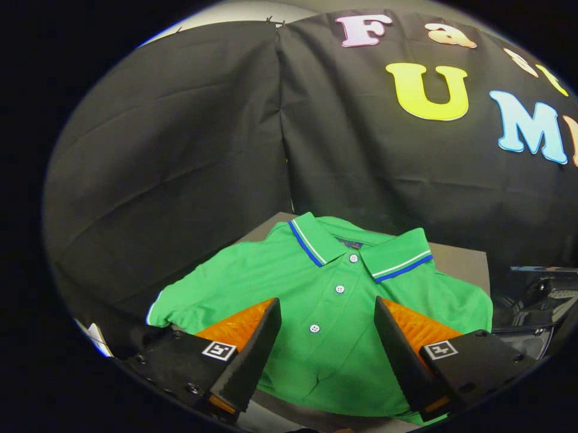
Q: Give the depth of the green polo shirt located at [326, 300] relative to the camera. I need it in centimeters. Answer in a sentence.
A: It's about 16.0 cm away.
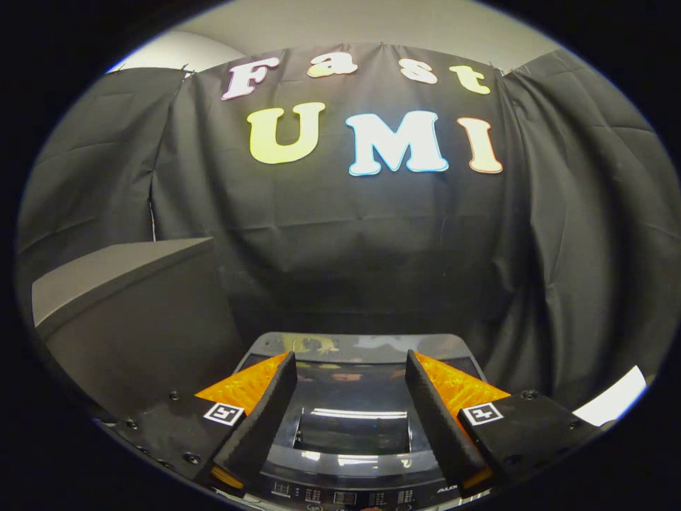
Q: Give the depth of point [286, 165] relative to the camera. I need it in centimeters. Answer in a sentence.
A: It's about 80.4 cm away.
